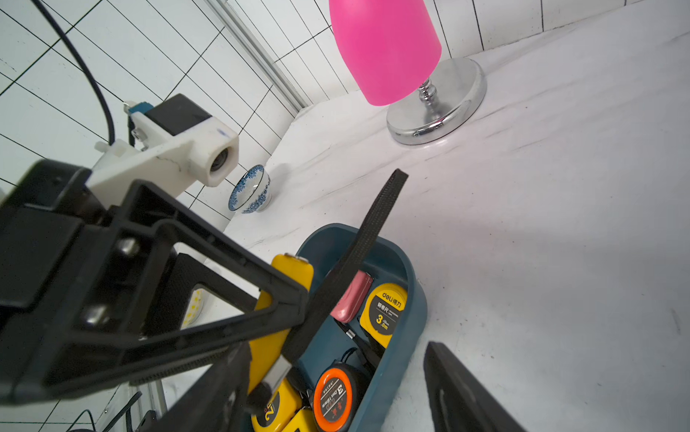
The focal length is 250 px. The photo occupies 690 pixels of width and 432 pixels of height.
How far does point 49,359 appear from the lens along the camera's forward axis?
6.4cm

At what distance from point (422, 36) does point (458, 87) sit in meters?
0.178

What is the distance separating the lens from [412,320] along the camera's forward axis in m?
0.217

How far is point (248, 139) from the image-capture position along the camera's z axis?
2.333 ft

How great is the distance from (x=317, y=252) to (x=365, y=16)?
0.234 m

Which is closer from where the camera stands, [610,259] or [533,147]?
[610,259]

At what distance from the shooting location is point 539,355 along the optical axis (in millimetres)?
191

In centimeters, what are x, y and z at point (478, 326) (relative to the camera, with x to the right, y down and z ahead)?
(11.6, 9.0, 22.2)

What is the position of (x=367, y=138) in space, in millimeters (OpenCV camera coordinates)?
(41, -136, 473)

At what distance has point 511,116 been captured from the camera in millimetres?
309

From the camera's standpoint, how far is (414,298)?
20.9 cm

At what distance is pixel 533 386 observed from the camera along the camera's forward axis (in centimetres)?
18.4

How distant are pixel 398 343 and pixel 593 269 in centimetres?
15.9

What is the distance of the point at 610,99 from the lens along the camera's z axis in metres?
0.252

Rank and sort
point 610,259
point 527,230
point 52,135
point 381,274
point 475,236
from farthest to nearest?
1. point 52,135
2. point 381,274
3. point 475,236
4. point 527,230
5. point 610,259

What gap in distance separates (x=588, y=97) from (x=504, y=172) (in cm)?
10.5

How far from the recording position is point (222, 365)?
0.251 ft

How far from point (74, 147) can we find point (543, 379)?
2.520 feet

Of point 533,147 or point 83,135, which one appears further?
point 83,135

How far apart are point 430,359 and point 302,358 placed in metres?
0.256

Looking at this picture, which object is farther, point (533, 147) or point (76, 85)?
point (76, 85)

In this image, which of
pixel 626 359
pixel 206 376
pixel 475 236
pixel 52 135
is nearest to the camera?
pixel 206 376

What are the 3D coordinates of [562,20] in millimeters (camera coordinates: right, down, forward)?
(295, -247, 346)
